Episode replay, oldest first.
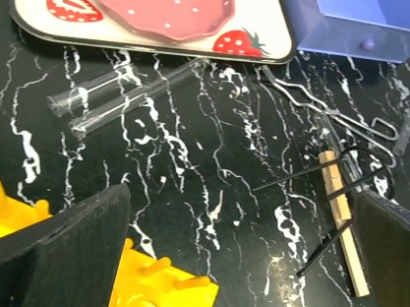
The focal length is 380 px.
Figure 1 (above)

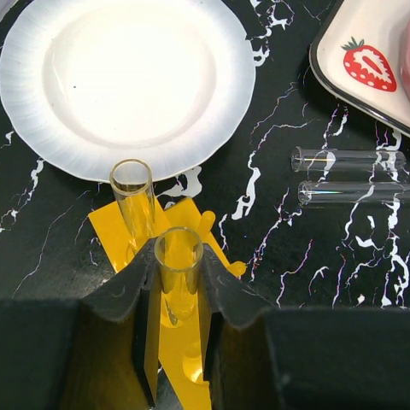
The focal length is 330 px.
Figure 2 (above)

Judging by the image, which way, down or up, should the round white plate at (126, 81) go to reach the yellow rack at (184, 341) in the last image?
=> down
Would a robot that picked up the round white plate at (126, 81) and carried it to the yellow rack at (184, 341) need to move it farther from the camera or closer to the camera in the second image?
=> closer
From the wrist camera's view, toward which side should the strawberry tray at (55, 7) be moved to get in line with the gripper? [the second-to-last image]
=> right
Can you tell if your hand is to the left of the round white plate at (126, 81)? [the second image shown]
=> No
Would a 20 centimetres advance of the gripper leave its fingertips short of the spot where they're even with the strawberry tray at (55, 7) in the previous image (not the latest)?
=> Yes
